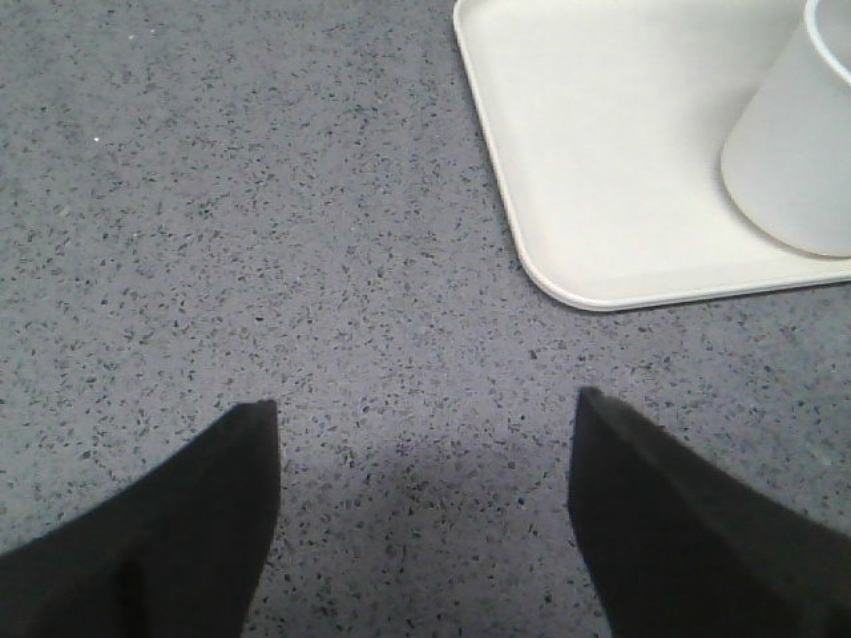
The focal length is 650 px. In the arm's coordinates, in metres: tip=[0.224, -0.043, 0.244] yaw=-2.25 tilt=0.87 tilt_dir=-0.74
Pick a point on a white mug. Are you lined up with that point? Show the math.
White mug: at (787, 149)
Spot straight below the gripper: (382, 566)
Error right in the image ≈ 0.153 m
Error up in the image ≈ 0.156 m
Image right, in the arm's axes = (cos(yaw), sin(yaw)) = (cos(-2.25), sin(-2.25)) = (-0.628, -0.778)
Image up, in the arm's axes = (-sin(yaw), cos(yaw)) = (0.778, -0.628)
Move = error right × image right + error up × image up = 0.153 × (-0.628, -0.778) + 0.156 × (0.778, -0.628) = (0.025, -0.217) m
Goal = tip + move = (0.224, -0.043) + (0.025, -0.217) = (0.249, -0.260) m
Length of the move = √(0.025² + (-0.217)²) = 0.218 m
Lined up (within 0.02 m)? 0.218 ≥ 0.02, so no
